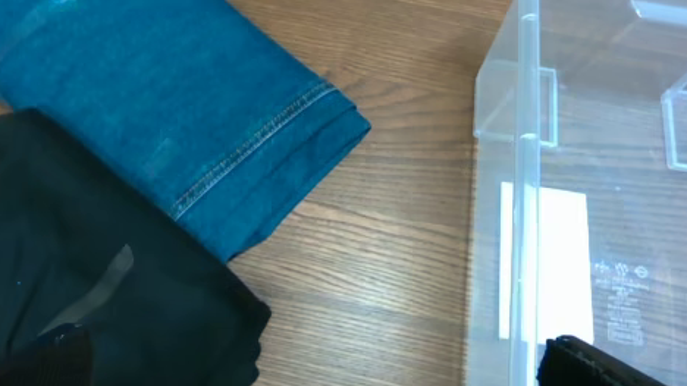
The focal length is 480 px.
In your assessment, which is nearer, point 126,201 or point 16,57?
point 126,201

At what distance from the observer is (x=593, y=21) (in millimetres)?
364

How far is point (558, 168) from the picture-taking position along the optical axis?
1.344 feet

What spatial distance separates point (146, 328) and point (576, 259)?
32.4cm

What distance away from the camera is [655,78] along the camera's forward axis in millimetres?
406

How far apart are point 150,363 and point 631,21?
0.409m

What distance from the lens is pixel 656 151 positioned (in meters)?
0.425

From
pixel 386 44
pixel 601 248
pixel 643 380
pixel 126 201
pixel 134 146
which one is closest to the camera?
pixel 643 380

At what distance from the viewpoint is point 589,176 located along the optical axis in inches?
16.16

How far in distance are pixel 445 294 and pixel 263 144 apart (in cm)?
17.9

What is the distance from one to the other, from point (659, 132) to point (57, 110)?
49.6 cm

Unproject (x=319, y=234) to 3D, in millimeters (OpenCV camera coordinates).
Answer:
(-20, 32, 376)

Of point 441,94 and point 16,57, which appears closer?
point 16,57

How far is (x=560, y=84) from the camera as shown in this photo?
16.98 inches

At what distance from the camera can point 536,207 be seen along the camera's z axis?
250mm

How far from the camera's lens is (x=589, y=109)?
1.410 feet

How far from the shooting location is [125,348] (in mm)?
295

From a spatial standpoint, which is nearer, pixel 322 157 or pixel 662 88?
pixel 322 157

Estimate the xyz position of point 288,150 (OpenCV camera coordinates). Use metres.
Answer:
(-0.041, -0.031, 0.350)

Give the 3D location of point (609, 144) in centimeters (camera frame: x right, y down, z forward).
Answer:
(23.0, -4.2, 42.2)

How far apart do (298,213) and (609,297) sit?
0.252 meters

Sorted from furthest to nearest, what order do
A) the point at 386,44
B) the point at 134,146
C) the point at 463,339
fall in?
the point at 386,44 → the point at 463,339 → the point at 134,146

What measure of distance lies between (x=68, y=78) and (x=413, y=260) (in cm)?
29.2
